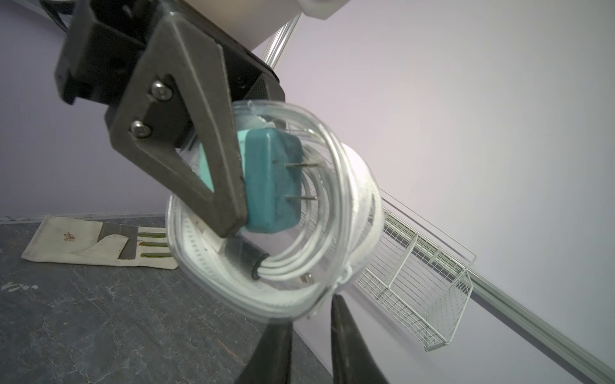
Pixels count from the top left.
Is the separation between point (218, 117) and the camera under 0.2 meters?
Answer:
Yes
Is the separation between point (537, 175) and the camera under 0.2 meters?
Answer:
No
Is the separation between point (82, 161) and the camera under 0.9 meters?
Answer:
Yes
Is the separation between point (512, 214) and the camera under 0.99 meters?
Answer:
Yes
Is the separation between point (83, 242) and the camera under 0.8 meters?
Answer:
Yes
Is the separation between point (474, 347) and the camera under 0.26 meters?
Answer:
No
